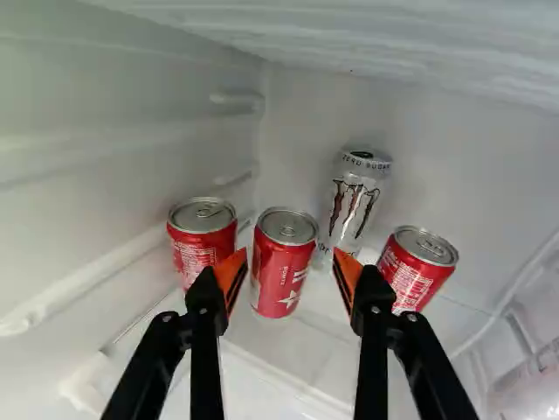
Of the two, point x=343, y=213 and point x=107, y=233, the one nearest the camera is point x=107, y=233.
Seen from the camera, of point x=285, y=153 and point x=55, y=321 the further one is point x=285, y=153.
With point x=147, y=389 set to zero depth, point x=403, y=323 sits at 0.029 m.
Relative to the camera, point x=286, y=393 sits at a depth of 0.308 m.
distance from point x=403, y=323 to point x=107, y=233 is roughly 0.199 m
